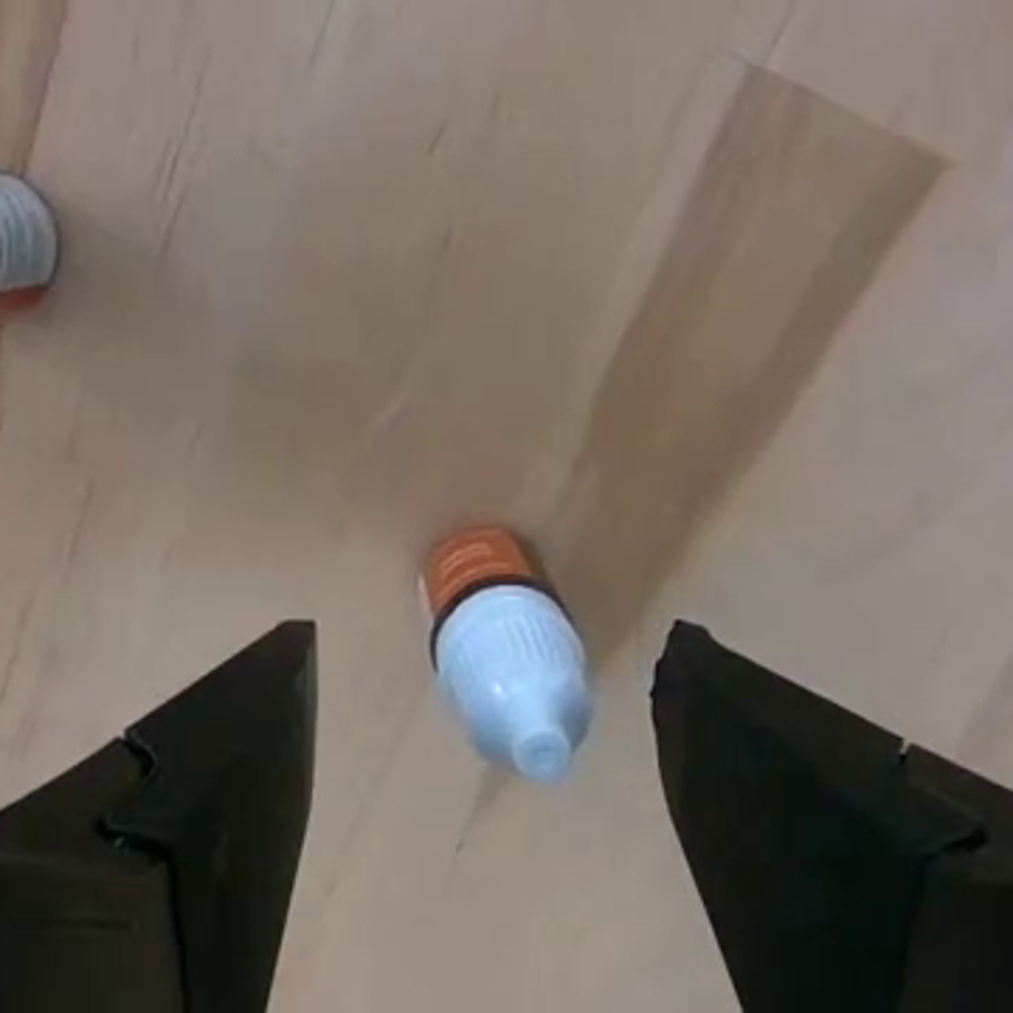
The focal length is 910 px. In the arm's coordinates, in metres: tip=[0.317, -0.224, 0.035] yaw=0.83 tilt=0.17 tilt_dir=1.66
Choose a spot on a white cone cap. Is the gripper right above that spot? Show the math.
White cone cap: pixel (502, 648)
Spot straight below the gripper: (502, 673)
Error right in the picture ≈ -0.001 m
Error up in the picture ≈ 0.004 m
Picture right, in the arm's axes = (cos(yaw), sin(yaw)) = (cos(0.83), sin(0.83)) = (0.675, 0.738)
Picture up, in the arm's axes = (-sin(yaw), cos(yaw)) = (-0.738, 0.675)
Move = error right × picture right + error up × picture up = -0.001 × (0.675, 0.738) + 0.004 × (-0.738, 0.675) = (-0.004, 0.002) m
Target = tip + move = (0.317, -0.224) + (-0.004, 0.002) = (0.313, -0.222) m
Distance to move = √((-0.004)² + 0.002²) = 0.004 m
Lined up (within 0.02 m)? 0.004 < 0.02, so yes
